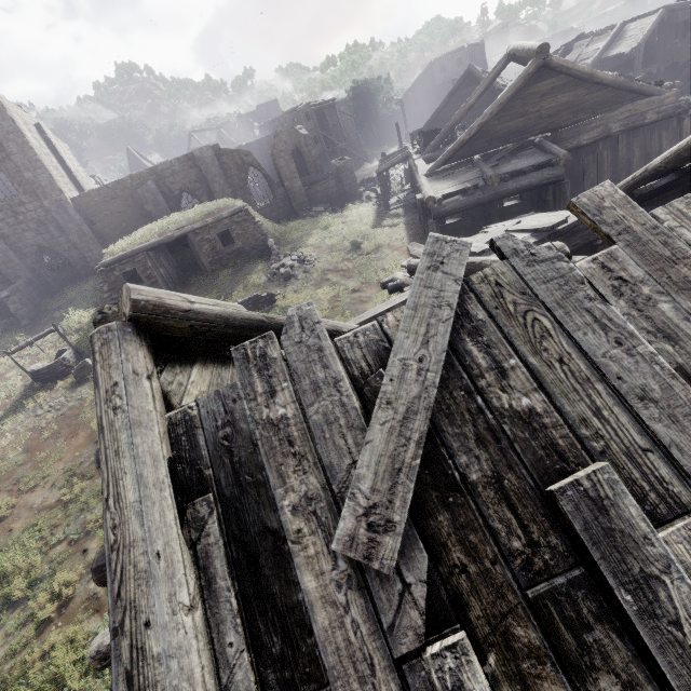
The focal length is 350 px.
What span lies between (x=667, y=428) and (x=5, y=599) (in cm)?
1341

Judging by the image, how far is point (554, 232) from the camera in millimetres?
8312

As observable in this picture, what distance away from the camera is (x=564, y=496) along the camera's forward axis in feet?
6.56

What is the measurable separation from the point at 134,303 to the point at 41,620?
9761 millimetres

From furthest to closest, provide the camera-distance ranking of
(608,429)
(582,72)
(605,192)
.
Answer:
(582,72)
(605,192)
(608,429)

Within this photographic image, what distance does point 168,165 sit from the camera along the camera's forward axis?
24.3 meters

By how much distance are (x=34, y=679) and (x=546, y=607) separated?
994 cm

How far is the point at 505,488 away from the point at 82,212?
98.7ft

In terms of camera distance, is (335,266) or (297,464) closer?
(297,464)

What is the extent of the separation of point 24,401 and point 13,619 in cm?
1053

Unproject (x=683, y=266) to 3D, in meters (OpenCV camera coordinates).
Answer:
(2.52, -0.59, 2.57)

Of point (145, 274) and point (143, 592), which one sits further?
point (145, 274)

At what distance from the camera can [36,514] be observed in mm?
10523

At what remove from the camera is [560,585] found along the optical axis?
1950mm

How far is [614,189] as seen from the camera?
2.95m

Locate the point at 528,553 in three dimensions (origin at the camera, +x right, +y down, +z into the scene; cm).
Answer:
(108, 122, 203)

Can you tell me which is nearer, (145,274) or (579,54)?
(145,274)

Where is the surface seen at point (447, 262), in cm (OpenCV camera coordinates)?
(84, -68, 286)

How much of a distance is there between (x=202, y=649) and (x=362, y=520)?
3.86 ft

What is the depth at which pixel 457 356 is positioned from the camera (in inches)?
101

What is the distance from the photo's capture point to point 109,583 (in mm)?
2238

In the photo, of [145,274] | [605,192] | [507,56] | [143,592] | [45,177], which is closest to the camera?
[143,592]

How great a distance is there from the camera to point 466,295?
276 centimetres
